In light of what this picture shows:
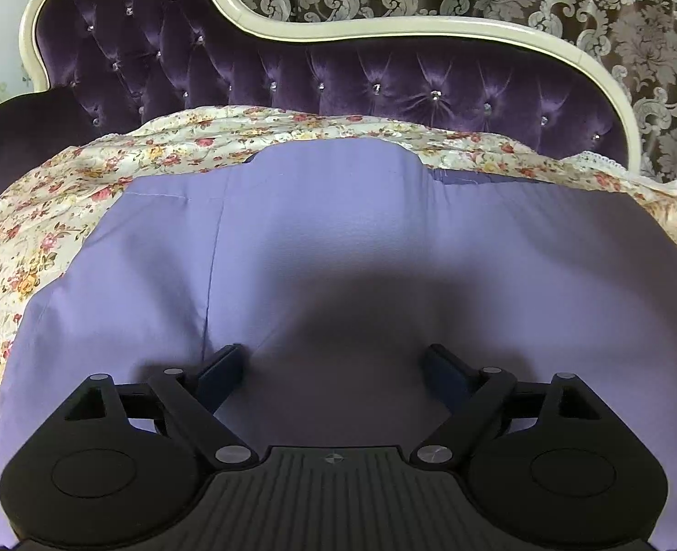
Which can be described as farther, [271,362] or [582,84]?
[582,84]

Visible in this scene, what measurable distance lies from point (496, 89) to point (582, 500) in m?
0.526

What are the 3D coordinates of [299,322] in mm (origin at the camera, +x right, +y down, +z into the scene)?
(-16, 19, 136)

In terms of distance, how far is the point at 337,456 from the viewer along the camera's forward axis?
6.0 centimetres

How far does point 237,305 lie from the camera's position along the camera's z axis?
0.141 meters

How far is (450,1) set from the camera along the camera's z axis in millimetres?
387

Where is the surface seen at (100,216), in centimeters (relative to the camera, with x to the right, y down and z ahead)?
(-20.1, -4.9, 23.0)

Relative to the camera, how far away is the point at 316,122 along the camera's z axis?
18.22 inches

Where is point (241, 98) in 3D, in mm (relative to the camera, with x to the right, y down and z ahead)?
(-176, -322, 538)

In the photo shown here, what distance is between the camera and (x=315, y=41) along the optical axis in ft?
1.553

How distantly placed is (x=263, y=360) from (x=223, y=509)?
0.275ft

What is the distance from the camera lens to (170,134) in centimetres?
44.0

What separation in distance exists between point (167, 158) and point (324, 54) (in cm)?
30.9

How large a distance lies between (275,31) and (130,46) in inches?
11.65

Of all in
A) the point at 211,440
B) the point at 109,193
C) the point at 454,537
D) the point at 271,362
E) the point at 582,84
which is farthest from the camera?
the point at 582,84

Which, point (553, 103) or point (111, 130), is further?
point (111, 130)

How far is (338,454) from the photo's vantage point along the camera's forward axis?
0.061m

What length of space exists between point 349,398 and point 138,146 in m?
0.432

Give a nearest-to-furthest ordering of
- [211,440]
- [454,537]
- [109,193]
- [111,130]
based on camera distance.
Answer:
1. [454,537]
2. [211,440]
3. [109,193]
4. [111,130]

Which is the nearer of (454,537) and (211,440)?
(454,537)

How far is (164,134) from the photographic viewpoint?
443mm

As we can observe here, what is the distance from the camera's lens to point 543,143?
0.427m

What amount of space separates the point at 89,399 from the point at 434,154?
39.6 cm
